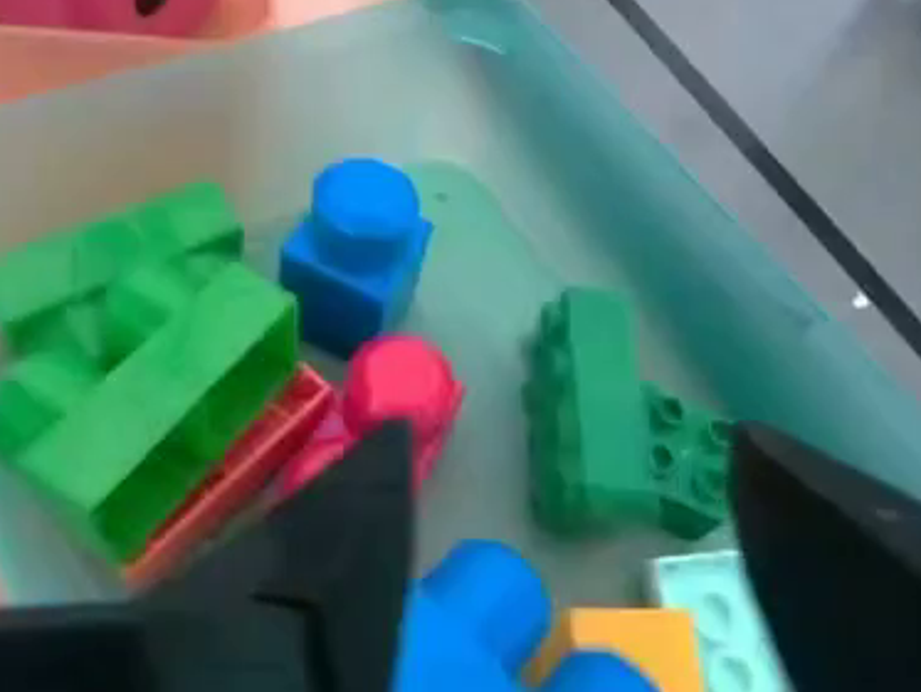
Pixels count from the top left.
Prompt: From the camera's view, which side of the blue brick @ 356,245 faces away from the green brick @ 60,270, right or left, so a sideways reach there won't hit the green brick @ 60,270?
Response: Right.

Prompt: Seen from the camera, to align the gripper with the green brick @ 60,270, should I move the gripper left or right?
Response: Left.

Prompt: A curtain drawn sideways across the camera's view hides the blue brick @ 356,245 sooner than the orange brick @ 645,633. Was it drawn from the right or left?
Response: Left.

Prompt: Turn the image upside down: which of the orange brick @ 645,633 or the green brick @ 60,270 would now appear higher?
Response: The orange brick.

